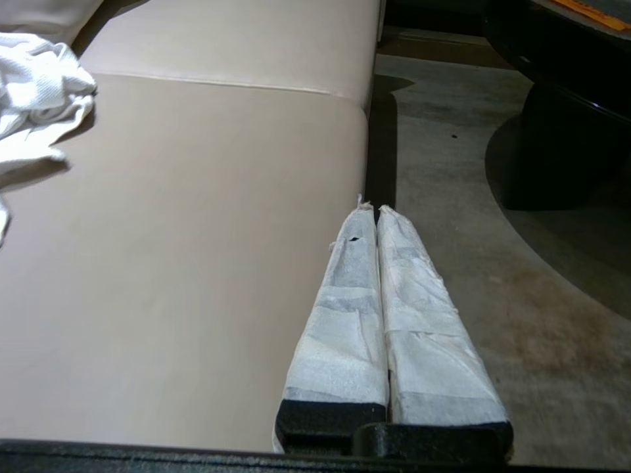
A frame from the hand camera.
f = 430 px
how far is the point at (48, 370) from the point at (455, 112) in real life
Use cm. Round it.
around 148cm
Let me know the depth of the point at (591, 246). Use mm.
around 1053mm
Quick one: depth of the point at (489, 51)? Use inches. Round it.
around 74in
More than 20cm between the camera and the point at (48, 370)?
yes
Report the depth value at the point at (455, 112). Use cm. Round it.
around 151cm
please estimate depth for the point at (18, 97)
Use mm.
around 504mm
